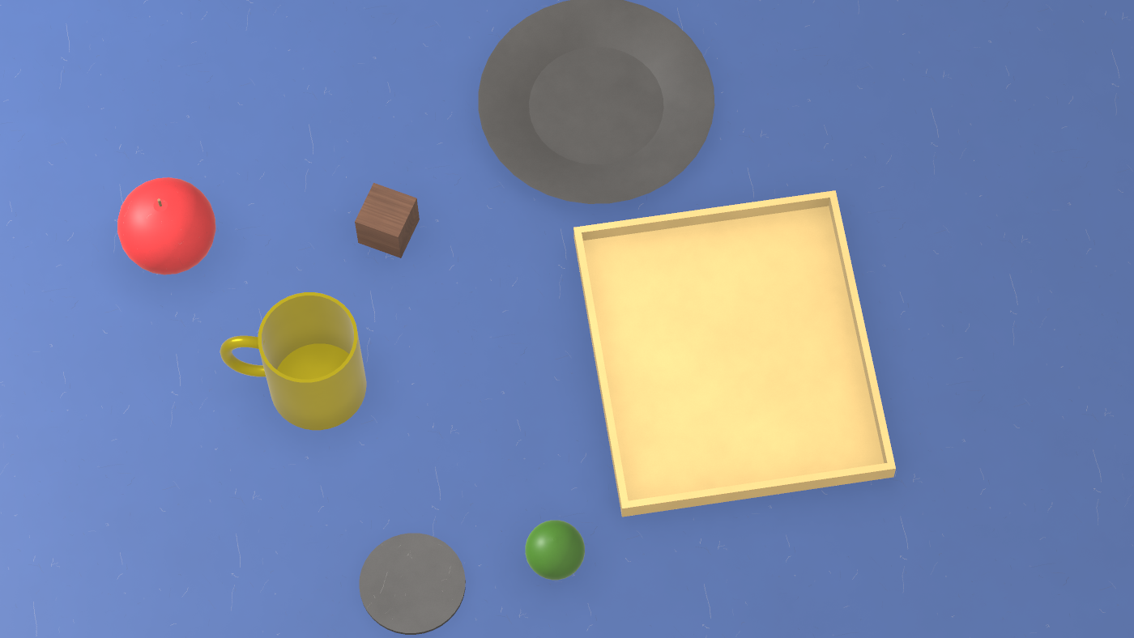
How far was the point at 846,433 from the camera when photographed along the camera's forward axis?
2.468 m

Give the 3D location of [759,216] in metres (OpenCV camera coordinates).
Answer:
(0.168, -0.090, 2.556)

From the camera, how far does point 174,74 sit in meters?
2.627

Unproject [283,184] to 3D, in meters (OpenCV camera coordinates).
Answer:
(-0.251, -0.119, 2.579)

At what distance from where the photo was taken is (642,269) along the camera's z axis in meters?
2.536

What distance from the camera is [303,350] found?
250.5 cm

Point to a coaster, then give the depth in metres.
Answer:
[412, 584], 2.414 metres

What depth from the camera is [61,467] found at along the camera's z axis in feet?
8.090

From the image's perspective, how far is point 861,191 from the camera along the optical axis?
256.9cm

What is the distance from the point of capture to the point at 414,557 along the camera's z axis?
2424 millimetres

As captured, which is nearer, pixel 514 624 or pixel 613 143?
pixel 514 624

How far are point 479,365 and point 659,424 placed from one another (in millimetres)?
164

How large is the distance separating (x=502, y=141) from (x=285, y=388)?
325 millimetres

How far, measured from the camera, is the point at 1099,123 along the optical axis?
259.5 cm

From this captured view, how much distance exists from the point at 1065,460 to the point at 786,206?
32.8 centimetres

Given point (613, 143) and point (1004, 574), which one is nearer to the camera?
point (1004, 574)

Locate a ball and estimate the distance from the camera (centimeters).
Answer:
(555, 550), 237.9 centimeters

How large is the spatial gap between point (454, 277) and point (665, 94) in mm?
257
